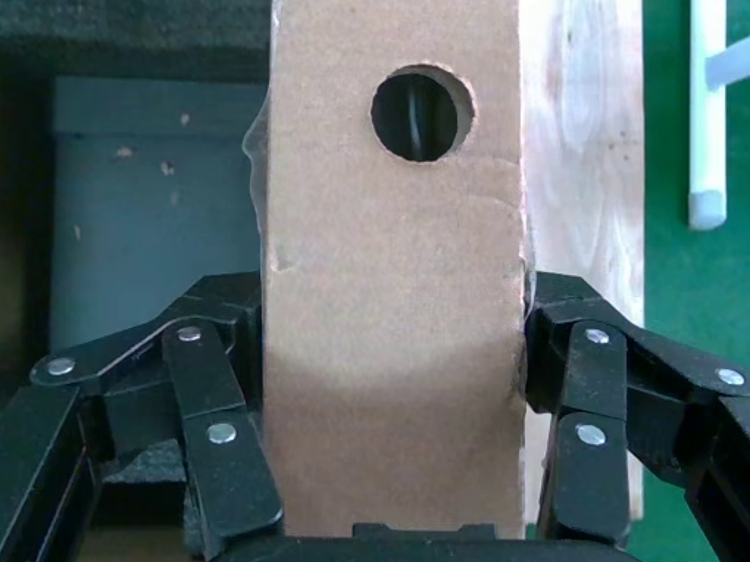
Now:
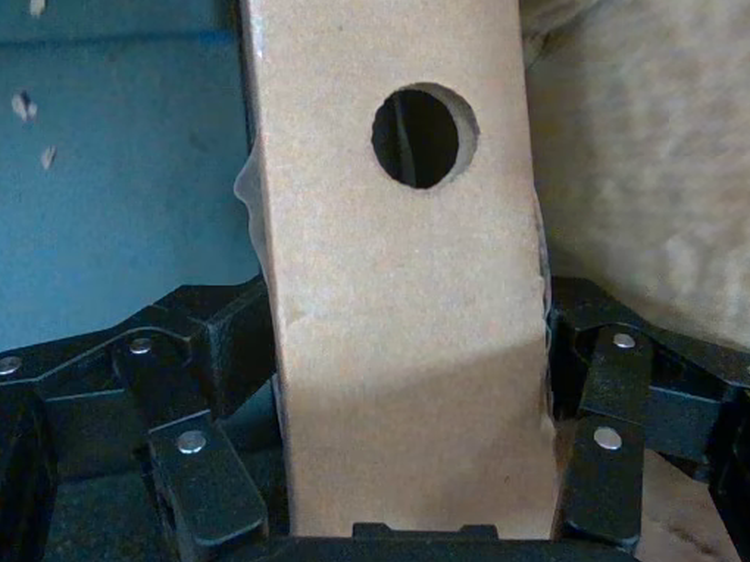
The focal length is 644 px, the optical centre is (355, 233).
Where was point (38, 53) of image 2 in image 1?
[179, 142]
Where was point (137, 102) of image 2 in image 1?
[227, 172]
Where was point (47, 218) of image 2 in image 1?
[169, 230]
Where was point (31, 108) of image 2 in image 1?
[171, 169]
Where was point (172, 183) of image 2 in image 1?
[239, 219]
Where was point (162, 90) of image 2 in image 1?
[241, 167]
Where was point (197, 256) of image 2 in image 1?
[248, 262]
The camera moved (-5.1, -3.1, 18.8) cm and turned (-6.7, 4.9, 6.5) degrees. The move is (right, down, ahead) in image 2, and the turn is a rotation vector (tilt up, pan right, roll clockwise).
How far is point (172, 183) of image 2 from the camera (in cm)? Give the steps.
Match in image 1: (239, 219)
Lens distortion: small
Without the rotation = (239, 219) rotated by (6.7, -4.9, -6.5) degrees = (175, 159)
Parallax in y = 159 - 183 = -24 px
Pixels from centre = 159 - 233 = -74 px
Depth = (focal length * move down - pixels from centre * move ahead) / parallax = (644 * (-3.1) - (-74) * 18.8) / (-24) = (-1996.4 - (-1391.2)) / (-24) = -605.2 / (-24) = 25.2 cm
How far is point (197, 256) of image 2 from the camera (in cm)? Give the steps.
Match in image 1: (248, 262)
Lens distortion: small
Without the rotation = (248, 262) rotated by (6.7, -4.9, -6.5) degrees = (190, 202)
Parallax in y = 202 - 256 = -54 px
Pixels from centre = 202 - 233 = -31 px
Depth = (focal length * move down - pixels from centre * move ahead) / parallax = (644 * (-3.1) - (-31) * 18.8) / (-54) = (-1996.4 - (-582.8)) / (-54) = -1413.6 / (-54) = 26.2 cm
